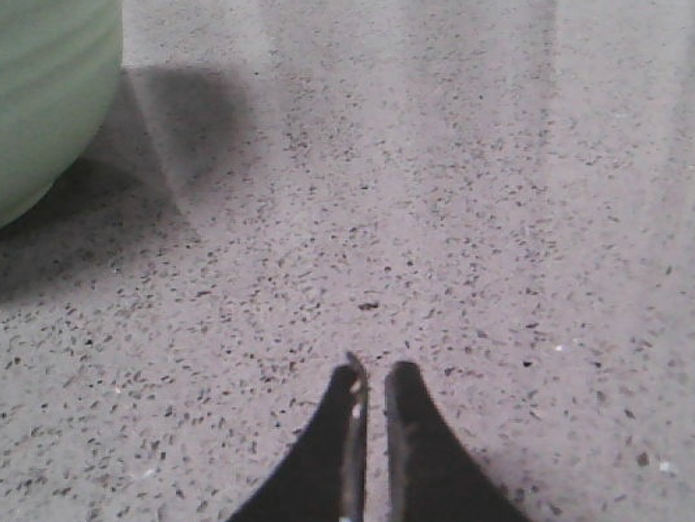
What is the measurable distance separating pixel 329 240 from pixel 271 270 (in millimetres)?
23

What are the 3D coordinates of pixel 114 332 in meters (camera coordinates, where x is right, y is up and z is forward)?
(-0.071, -0.022, 0.200)

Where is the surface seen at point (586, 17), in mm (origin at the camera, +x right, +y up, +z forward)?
(132, 135, 346)

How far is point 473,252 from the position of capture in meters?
0.206

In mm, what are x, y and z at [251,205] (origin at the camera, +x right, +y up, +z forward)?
(-37, 21, 245)

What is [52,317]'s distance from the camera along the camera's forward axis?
8.22 inches

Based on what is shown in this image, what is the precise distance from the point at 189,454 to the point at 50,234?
12.5 centimetres

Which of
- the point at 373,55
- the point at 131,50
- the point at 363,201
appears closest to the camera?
the point at 363,201

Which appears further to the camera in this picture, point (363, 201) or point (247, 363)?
point (363, 201)

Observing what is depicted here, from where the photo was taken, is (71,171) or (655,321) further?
(71,171)

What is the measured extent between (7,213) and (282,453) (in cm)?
15.2

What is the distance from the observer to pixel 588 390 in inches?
6.29

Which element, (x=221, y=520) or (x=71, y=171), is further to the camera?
(x=71, y=171)

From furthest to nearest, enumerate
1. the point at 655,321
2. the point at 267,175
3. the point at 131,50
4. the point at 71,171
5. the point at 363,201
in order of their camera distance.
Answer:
the point at 131,50
the point at 71,171
the point at 267,175
the point at 363,201
the point at 655,321

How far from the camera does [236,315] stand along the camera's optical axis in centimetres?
19.8

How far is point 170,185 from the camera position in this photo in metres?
0.264

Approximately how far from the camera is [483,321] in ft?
0.598

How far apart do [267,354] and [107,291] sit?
66 mm

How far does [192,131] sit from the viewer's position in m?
0.300

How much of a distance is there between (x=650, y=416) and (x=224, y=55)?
1.009 feet

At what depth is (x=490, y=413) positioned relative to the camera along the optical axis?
15.9 centimetres

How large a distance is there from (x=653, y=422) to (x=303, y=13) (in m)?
0.347

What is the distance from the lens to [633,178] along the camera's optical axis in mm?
226
